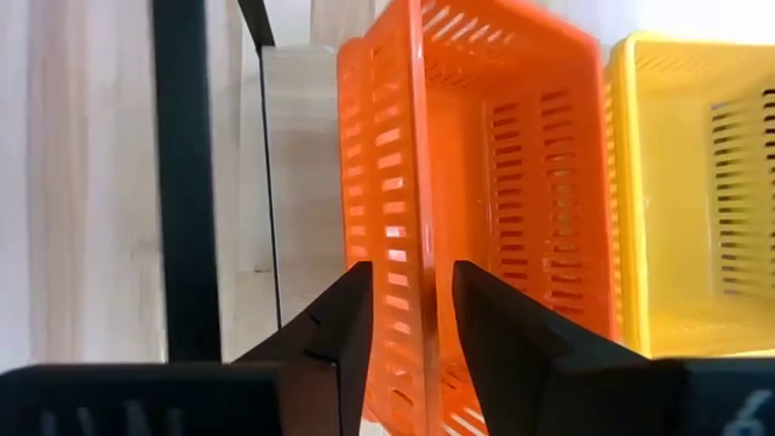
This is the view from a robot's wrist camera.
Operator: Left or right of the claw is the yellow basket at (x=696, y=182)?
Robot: That's right.
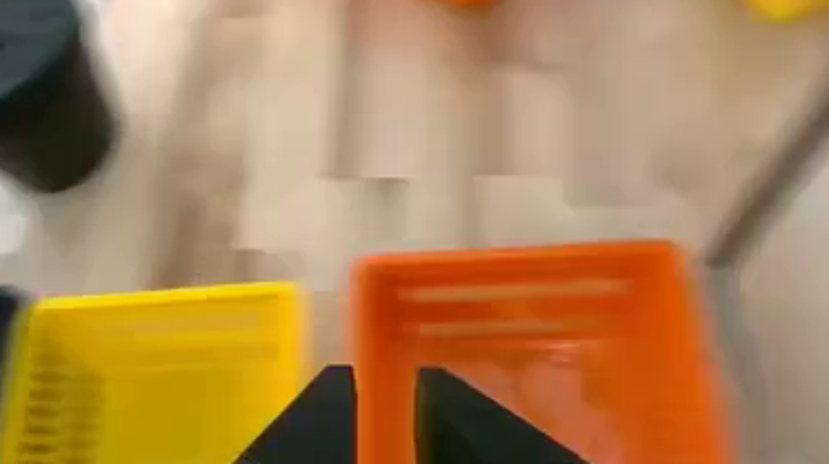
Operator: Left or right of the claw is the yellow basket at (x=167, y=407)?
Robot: That's left.
